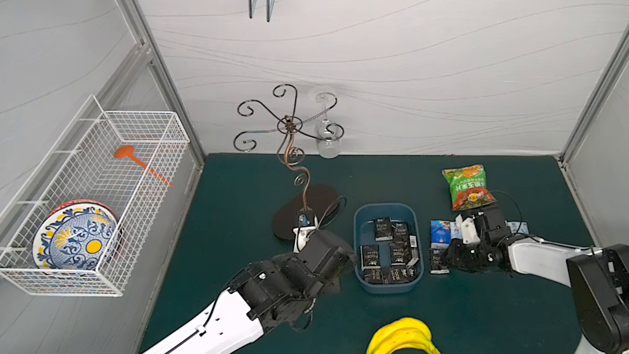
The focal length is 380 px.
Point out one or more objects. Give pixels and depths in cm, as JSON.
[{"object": "green snack bag", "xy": [468, 186], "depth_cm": 110.0}, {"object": "clear glass cup", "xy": [328, 146], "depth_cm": 101.4}, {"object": "yellow banana bunch", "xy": [407, 332], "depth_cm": 82.1}, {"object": "orange plastic spoon", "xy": [127, 150], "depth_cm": 81.1}, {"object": "blue yellow patterned plate", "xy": [79, 234], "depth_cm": 63.7}, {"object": "white wire basket", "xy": [82, 217], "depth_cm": 62.9}]
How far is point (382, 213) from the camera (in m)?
1.051
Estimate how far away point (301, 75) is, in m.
1.056
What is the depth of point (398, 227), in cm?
104.2
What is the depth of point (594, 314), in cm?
50.6
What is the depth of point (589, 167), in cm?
117.3
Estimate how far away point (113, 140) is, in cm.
80.0
